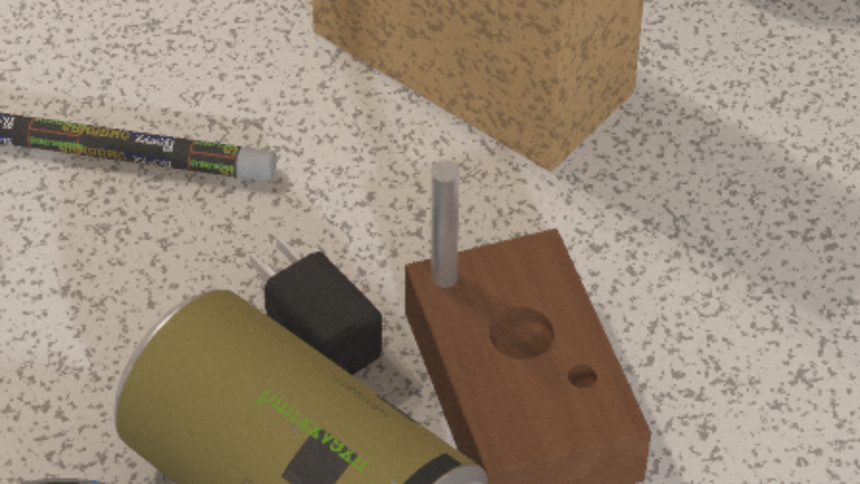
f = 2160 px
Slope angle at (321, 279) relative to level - 0 degrees
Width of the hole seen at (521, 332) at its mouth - 2.3 centimeters
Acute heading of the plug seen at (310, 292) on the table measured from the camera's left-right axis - 51 degrees
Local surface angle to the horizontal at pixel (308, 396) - 8 degrees
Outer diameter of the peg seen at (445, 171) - 1.0 centimeters
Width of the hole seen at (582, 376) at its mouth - 1.0 centimeters
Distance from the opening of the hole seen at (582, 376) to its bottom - 0.5 centimeters
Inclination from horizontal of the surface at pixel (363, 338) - 89 degrees
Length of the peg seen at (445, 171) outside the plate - 5.9 centimeters
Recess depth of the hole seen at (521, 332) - 0.5 centimeters
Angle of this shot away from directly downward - 39 degrees
